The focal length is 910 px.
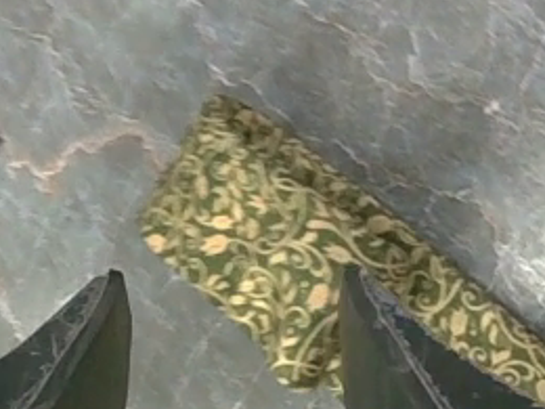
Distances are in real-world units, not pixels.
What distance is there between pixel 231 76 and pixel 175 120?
0.023m

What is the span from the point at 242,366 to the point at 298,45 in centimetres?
8.5

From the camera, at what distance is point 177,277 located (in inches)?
10.06

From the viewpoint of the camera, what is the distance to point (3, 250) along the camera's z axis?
11.85 inches

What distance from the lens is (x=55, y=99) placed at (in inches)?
11.47

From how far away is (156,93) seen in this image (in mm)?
265

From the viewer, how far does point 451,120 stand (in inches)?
8.25

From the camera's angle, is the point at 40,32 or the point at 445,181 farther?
the point at 40,32

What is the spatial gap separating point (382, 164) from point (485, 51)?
0.036m

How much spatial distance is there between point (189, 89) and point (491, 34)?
0.295 ft

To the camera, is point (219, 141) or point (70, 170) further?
point (70, 170)

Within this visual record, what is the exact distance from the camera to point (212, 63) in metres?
0.253

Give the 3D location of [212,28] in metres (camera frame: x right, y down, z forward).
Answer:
(-0.017, -0.050, 0.254)

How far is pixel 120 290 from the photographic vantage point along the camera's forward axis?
0.136 meters

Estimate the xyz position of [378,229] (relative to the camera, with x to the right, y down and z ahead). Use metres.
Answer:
(0.023, 0.005, 0.201)

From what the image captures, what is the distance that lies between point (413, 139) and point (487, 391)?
0.125 meters

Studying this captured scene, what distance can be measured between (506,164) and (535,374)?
1.83 inches

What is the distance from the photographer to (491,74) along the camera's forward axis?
205 millimetres

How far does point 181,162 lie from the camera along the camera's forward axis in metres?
0.216

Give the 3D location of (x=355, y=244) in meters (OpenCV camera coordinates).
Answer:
(0.017, 0.008, 0.187)
